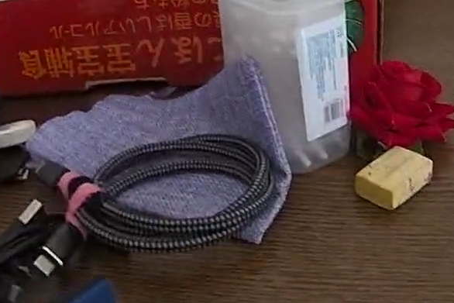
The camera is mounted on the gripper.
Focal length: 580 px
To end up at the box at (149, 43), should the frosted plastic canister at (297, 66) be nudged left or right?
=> left
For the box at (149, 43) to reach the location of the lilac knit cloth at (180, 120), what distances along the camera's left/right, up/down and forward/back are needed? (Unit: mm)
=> 26mm right, then 50mm down, then 22mm back
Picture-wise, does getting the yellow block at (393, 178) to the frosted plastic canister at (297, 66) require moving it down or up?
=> up
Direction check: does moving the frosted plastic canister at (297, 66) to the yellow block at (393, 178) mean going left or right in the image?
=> right
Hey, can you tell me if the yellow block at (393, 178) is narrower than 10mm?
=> no
